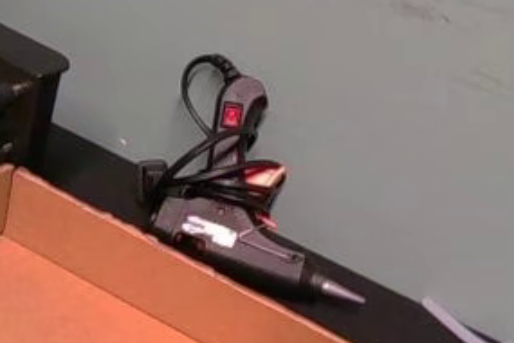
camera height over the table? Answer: ~23.9 cm.
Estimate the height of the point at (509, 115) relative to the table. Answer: ~13.2 cm.
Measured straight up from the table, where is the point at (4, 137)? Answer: ~5.4 cm.
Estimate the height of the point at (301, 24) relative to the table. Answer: ~13.0 cm.
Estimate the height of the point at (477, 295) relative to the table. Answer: ~2.3 cm.
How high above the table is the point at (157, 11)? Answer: ~10.1 cm.
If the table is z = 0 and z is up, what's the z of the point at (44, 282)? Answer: ~0.0 cm.
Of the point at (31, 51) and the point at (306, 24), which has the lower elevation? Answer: The point at (31, 51).
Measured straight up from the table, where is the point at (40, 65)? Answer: ~8.8 cm.
